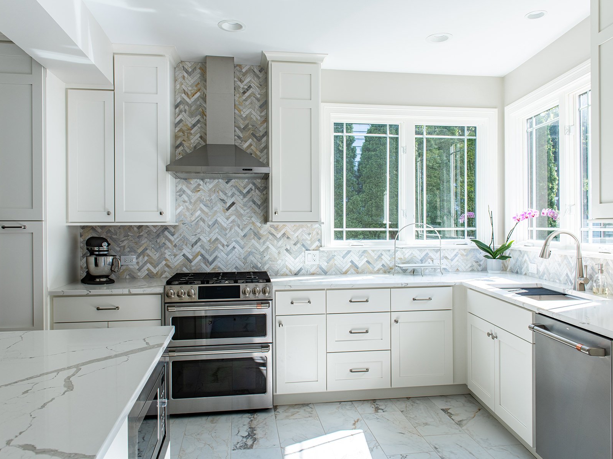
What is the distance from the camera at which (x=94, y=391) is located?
101 cm

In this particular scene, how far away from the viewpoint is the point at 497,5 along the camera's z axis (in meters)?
2.41

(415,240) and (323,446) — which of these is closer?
(323,446)

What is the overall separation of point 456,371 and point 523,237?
132 centimetres

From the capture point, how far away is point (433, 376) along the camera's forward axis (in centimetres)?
300

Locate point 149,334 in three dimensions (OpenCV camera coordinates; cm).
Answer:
(-60, 40, 152)

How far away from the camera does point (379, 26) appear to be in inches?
106

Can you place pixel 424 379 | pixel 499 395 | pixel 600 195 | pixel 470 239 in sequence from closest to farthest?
1. pixel 600 195
2. pixel 499 395
3. pixel 424 379
4. pixel 470 239

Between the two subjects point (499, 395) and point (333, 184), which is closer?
point (499, 395)

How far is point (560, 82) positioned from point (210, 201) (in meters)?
2.78

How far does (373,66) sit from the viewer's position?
3371mm

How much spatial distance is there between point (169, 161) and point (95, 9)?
41.5 inches

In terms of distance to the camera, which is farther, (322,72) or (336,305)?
(322,72)

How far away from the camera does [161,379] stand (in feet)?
4.72

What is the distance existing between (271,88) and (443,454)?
273 cm

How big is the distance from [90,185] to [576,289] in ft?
11.0

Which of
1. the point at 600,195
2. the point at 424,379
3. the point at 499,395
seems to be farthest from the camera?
the point at 424,379

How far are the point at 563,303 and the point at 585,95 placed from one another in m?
1.50

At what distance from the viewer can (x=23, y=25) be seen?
2033mm

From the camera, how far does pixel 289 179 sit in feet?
10.2

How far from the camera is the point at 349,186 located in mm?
3558

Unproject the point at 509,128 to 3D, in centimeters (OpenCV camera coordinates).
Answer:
(181, -90, 355)

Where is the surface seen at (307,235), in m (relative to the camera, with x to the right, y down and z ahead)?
(0.01, 0.05, 3.45)
